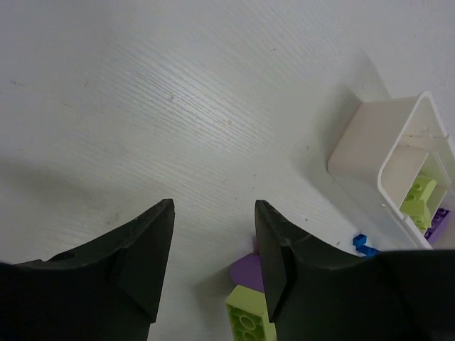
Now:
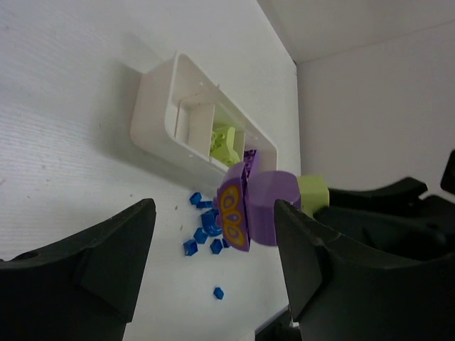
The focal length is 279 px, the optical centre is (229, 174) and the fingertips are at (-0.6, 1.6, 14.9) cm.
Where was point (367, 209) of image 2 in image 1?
out of view
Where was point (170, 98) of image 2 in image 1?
[396, 142]
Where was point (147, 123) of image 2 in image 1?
[355, 158]
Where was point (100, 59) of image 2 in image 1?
[332, 83]
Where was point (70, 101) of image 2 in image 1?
[293, 120]
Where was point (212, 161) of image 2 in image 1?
[407, 220]
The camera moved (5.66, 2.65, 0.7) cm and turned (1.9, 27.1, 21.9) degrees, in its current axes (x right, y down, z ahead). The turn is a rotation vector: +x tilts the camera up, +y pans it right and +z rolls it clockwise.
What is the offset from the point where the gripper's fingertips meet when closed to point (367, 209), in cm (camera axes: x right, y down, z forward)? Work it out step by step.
Same point in image 1: out of view, so can't triangulate
Depth ≈ 23.8 cm
Right of the camera ≈ 11.9 cm
Down from the camera ≈ 3.1 cm
From the fingertips = (right, down, depth) − fingertips = (11.9, 3.1, 23.8) − (-0.6, 1.6, 14.9) = (12.5, 1.5, 8.9) cm
Between the fingers? no
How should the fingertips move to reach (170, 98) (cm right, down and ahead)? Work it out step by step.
Same point in image 1: (396, 142)
Lens distortion: small
Without the rotation = (396, 142) rotated by (-1.9, -27.1, -21.9) degrees = (232, 126)
Shift in x = 232 − 170 = 62 px
Pixels from centre = 232 − 229 = 3 px
Depth = (focal length × move right − pixels from centre × move ahead) ÷ shift = (279 × 5.66 − 3 × 0.7) ÷ 62 = (1579.14 − 2.1) ÷ 62 = 1577.04 ÷ 62 = 25.4 cm
Right of the camera = (x − centre x) × depth ÷ focal length = (170 − 229) × 25.4 ÷ 279 = -5.4 cm
Down from the camera = (y − centre y) × depth ÷ focal length = (98 − 174) × 25.4 ÷ 279 = -6.9 cm
From the fingertips = (right, down, depth) − fingertips = (-5.4, -6.9, 25.4) − (-0.6, 1.6, 14.9) = (-4.8, -8.5, 10.5) cm
Between the fingers? no
